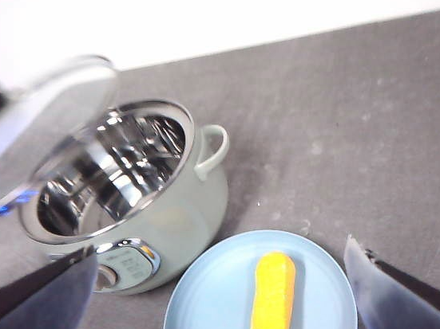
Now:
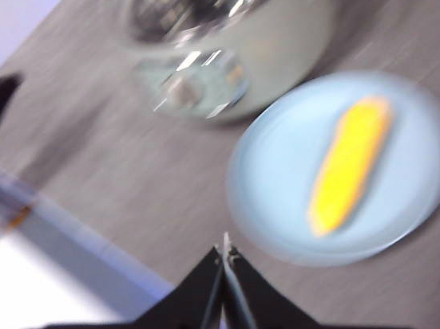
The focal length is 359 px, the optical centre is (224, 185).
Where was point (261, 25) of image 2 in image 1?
[163, 210]
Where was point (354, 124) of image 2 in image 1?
[263, 282]
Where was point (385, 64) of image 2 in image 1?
[277, 216]
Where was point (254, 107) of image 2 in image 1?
[171, 276]
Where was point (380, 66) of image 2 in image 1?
[274, 218]
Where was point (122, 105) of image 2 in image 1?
hidden
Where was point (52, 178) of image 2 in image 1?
out of view
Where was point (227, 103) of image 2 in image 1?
[143, 280]
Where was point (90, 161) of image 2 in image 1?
out of view
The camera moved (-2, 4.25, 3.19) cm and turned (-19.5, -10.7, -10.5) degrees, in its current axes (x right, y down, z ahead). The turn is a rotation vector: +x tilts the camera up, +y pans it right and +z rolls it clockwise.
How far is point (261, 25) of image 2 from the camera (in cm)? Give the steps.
In image 1: (163, 210)
Lens distortion: small
Corrected for the turn = (163, 210) rotated by (19.5, 10.7, 10.5) degrees = (238, 80)
Disparity in y = 80 - 25 = 55 px
Pixels from centre = 80 - 185 = -105 px
Depth = (focal length * move down - pixels from centre * move ahead) / disparity = (359 * 4.25 - (-105) * 3.19) / 55 = (1525.75 - (-334.95)) / 55 = 1860.7 / 55 = 33.8 cm
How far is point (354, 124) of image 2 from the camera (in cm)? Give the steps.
In image 1: (263, 282)
Lens distortion: small
Corrected for the turn = (263, 282) rotated by (19.5, 10.7, 10.5) degrees = (323, 171)
Disparity in y = 171 - 124 = 47 px
Pixels from centre = 171 - 185 = -14 px
Depth = (focal length * move down - pixels from centre * move ahead) / disparity = (359 * 4.25 - (-14) * 3.19) / 47 = (1525.75 - (-44.66)) / 47 = 1570.41 / 47 = 33.4 cm
